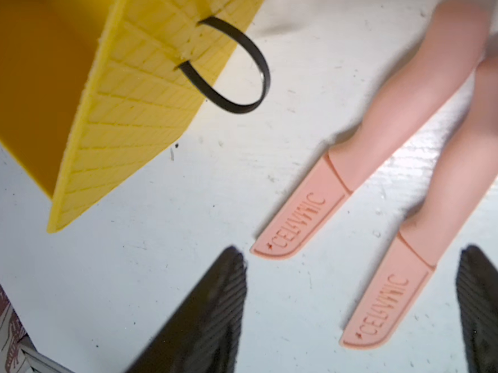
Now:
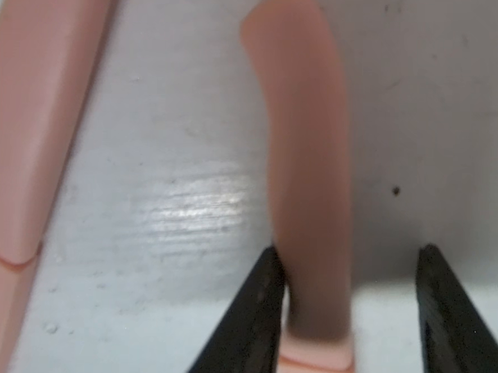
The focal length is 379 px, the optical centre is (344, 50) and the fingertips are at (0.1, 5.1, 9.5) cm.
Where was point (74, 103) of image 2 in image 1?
[420, 125]
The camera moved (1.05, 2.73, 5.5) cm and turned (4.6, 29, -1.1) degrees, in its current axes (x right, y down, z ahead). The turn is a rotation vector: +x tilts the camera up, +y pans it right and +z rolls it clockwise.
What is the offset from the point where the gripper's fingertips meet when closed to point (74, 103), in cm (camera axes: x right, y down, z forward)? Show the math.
Same point in image 1: (420, 125)
Lens distortion: small
With the camera's turn undone = (420, 125) rotated by (-4.6, -29, 1.1) degrees = (221, 160)
Shift in x = 221 - 74 = 147 px
Pixels from centre = 221 - 344 = -123 px
Depth = (focal length · move right - pixels from centre · move ahead) / shift = (379 · 1.05 - (-123) · 5.5) / 147 = (397.95 - (-676.5)) / 147 = 1074.45 / 147 = 7.3 cm
Right of the camera = (x - centre x) · depth / focal length = (74 - 344) · 7.3 / 379 = -5.2 cm
Down from the camera = (y - centre y) · depth / focal length = (103 - 50) · 7.3 / 379 = 1.0 cm
Offset = (right, down, depth) - fingertips = (-5.2, 1.0, 7.3) - (0.1, 5.1, 9.5) = (-5.3, -4.1, -2.2) cm
Is that point where the fingertips would close? no
